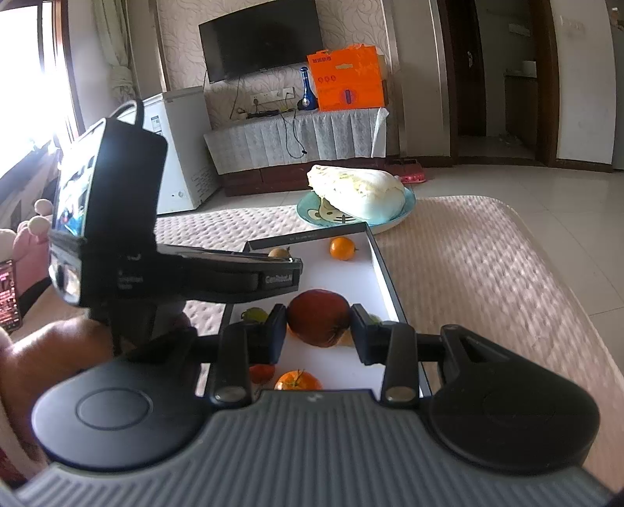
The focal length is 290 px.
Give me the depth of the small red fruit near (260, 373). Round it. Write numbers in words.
Twenty-four centimetres
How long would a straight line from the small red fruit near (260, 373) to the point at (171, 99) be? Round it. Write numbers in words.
One hundred ninety-two centimetres
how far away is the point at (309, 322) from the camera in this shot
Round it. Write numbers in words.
Thirteen centimetres
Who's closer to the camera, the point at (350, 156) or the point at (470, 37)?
The point at (350, 156)
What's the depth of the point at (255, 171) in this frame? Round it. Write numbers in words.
One hundred ninety centimetres
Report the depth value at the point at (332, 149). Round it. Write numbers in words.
One hundred seventy-three centimetres
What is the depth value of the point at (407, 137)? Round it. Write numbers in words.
One hundred ninety-five centimetres
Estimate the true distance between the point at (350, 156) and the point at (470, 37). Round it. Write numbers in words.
Two hundred twenty-seven centimetres
